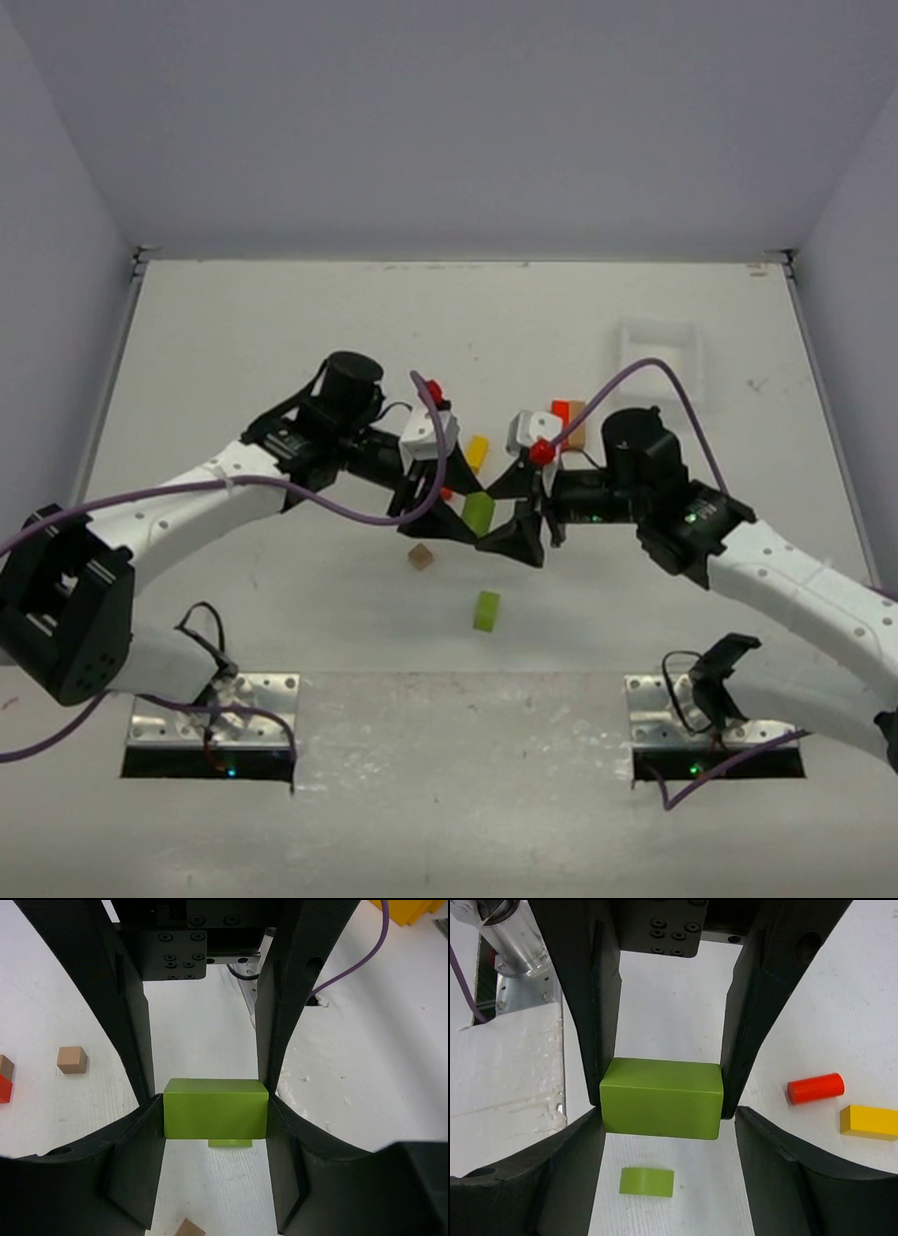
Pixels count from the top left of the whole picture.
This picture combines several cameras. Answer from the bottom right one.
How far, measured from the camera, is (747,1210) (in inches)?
11.46

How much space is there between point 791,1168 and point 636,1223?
25.8 cm

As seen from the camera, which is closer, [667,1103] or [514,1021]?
[667,1103]

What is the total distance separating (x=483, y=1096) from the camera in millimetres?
364

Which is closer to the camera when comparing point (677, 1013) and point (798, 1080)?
point (798, 1080)

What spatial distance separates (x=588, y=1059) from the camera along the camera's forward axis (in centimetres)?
12.6

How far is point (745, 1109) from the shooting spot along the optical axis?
13.6 centimetres

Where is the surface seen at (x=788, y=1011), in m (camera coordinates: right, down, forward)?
(0.138, -0.068, 0.374)

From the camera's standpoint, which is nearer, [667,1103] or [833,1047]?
[667,1103]

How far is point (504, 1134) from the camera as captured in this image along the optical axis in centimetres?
34.3

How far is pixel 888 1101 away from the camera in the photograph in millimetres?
319

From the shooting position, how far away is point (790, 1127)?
31.9 cm

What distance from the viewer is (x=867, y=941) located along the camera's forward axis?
40.6 centimetres

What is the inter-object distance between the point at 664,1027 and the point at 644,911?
0.853ft

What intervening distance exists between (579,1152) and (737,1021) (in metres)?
0.072

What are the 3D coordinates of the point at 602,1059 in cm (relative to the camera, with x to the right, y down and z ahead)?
(-2.9, -0.4, 12.9)

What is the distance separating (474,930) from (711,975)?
0.377 meters
